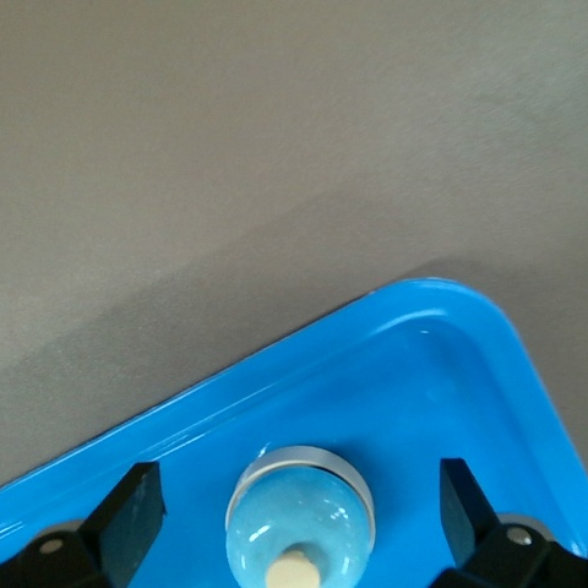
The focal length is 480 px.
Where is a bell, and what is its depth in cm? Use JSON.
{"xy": [300, 528], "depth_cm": 18.0}
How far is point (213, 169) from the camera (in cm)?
19.7
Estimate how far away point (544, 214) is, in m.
0.195
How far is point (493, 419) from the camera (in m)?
0.199
